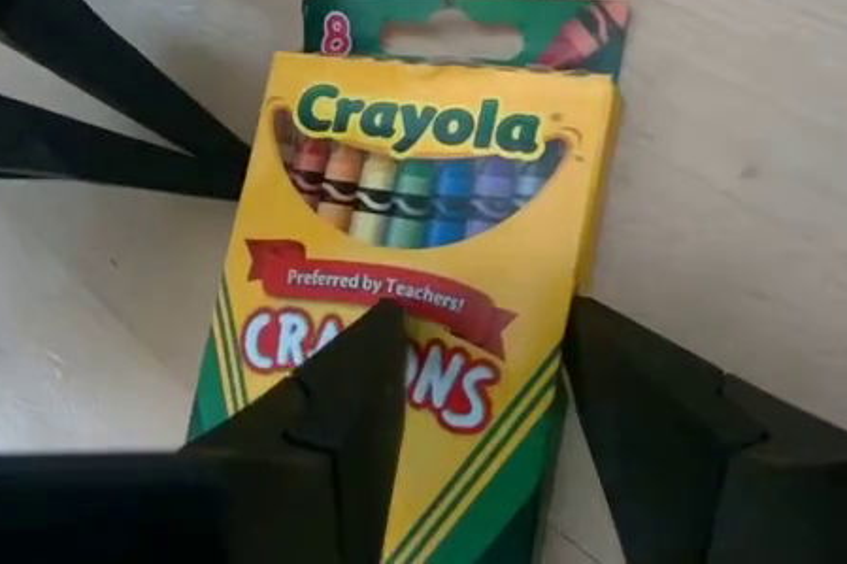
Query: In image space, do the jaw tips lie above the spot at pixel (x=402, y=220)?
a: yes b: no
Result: b: no
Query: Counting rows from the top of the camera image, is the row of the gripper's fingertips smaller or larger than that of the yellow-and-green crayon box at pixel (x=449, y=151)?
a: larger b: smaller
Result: a: larger
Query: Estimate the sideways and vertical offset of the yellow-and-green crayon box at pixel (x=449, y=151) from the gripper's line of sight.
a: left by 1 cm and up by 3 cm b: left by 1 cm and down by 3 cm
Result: a: left by 1 cm and up by 3 cm
